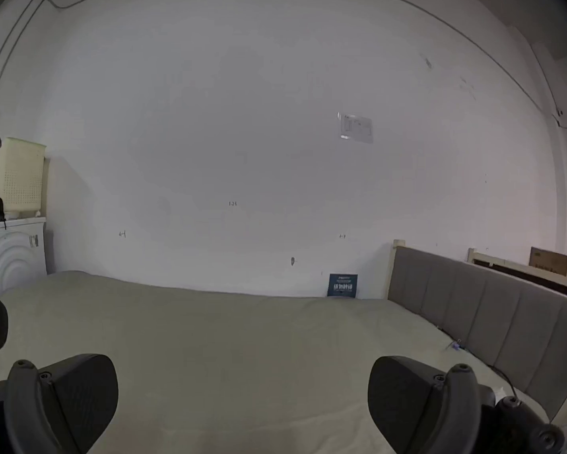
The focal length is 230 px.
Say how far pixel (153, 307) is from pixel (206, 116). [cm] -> 100 cm.
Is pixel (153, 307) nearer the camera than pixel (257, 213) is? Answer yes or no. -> Yes.
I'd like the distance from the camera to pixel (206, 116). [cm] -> 110 cm.
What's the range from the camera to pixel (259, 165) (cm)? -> 116 cm.
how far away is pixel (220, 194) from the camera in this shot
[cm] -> 113 cm.
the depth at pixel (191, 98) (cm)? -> 108 cm.
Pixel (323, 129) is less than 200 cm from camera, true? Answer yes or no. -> Yes.
